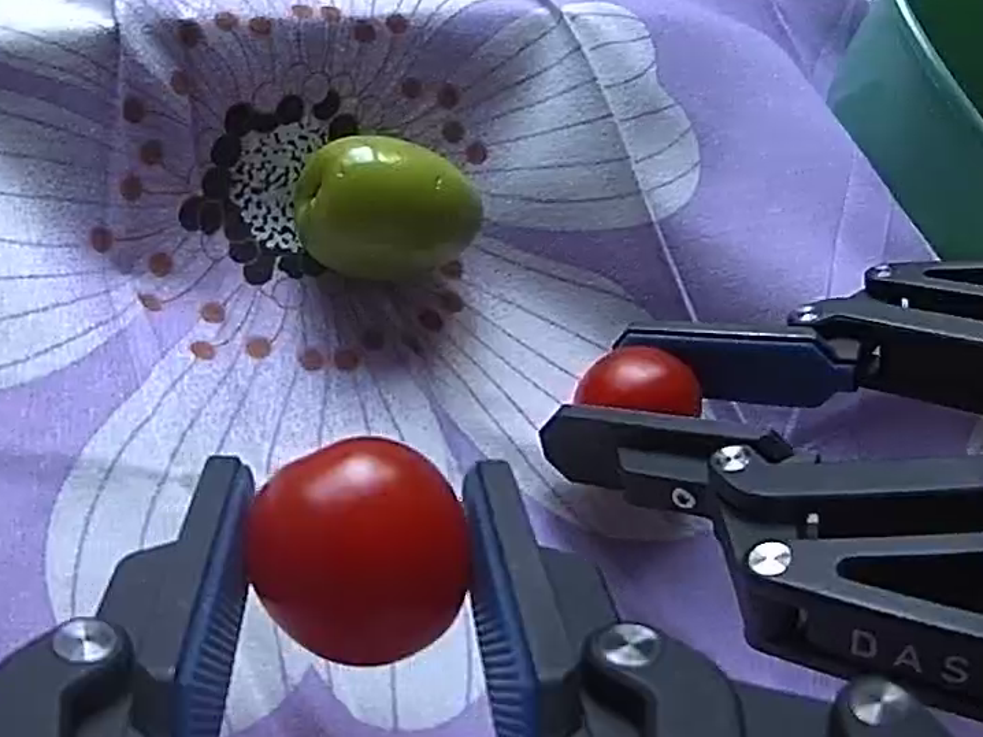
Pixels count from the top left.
Q1. What gripper opening do I need for the small red fruit near <353, 537>?
A1. 2.9 cm

Q2. Would the green fruit near <384, 210> make it through a 10 cm-wide passage?
A2. yes

Q3. what is distance of the small red fruit near <353, 537> to the camera
A3. 10.1 cm

Q4. The small red fruit near <353, 537> and the green fruit near <384, 210>: distance?
A4. 9.4 cm

Q5. Checking: how far is the green bowl from my camera right now?
A5. 19.5 cm

